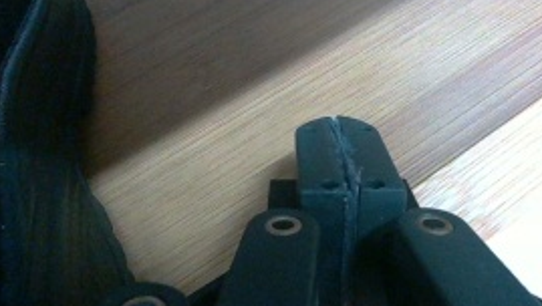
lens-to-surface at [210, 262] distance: 11 cm
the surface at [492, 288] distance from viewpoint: 6 cm
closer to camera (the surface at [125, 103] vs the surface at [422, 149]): the surface at [422, 149]
